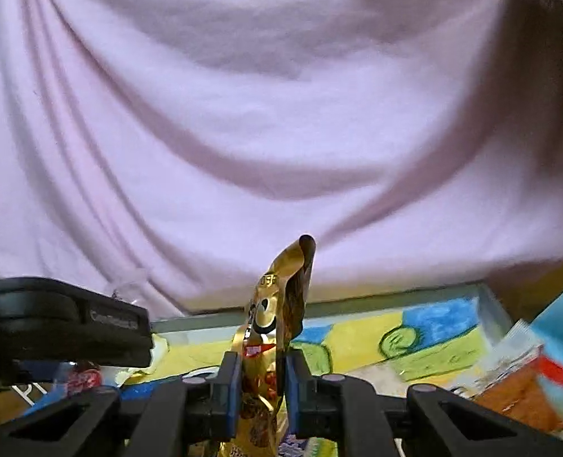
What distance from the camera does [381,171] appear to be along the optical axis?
14.71 inches

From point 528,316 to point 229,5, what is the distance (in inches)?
17.01

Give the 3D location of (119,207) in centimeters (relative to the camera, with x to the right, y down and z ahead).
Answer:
(-18.2, -2.6, 44.8)

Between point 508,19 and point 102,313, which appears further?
point 508,19

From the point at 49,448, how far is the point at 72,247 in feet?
1.501

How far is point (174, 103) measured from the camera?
44.6cm

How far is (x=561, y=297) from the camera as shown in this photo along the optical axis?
0.232 meters

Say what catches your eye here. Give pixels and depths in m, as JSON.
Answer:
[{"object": "tray", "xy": [492, 306], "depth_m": 0.298}, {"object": "gold foil snack packet", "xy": [270, 320], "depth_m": 0.134}]

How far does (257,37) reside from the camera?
16.93 inches

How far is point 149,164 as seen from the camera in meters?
0.453

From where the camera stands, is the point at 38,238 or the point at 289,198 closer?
the point at 289,198

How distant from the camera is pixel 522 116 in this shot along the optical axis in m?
0.367

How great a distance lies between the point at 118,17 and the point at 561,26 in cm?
54.7

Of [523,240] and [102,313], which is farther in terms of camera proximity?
[523,240]

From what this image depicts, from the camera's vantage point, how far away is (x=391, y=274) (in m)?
0.356

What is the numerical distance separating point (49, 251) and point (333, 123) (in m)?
0.377

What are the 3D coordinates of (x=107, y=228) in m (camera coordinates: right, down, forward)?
(-0.195, -0.002, 0.441)

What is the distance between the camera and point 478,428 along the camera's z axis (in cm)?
7.1
